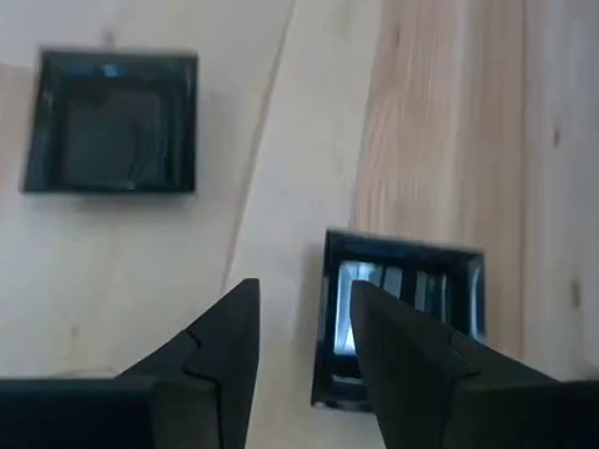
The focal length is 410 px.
Prompt: Taking depth into account, what's the distance between the point at [25, 178] and the small square plate at [431, 296] in m? Roughly is fine. Tell me briefly.
Response: Roughly 0.16 m in a straight line.

Prompt: What is the depth value of the point at [15, 268] in m? Roughly is fine. Tell me briefly.
Response: Looks like 0.14 m.

Prompt: is the point at [403, 372] behind the small square plate at [431, 296] depth-wise
Response: no

Prompt: Does the point at [175, 354] appear closer to the camera than the point at [25, 178] in this picture?
Response: yes

Prompt: From this vantage point, how far off is the point at [199, 286] in m? Roughly is fine. Tell me briefly.
Response: Roughly 0.15 m.

Prompt: How far is the point at [575, 348] located from the point at [199, 286] in m? Roughly is fine. Tell me briefly.
Response: That's roughly 0.16 m.

Prompt: What is the depth value of the point at [575, 348] in m? Roughly is fine. Tell me briefly.
Response: The depth is 0.17 m.

Prompt: how far between the point at [175, 354] and the point at [285, 60]
Give it in m. Roughly is fine. Tell me briefly.
Response: The distance is about 0.16 m.

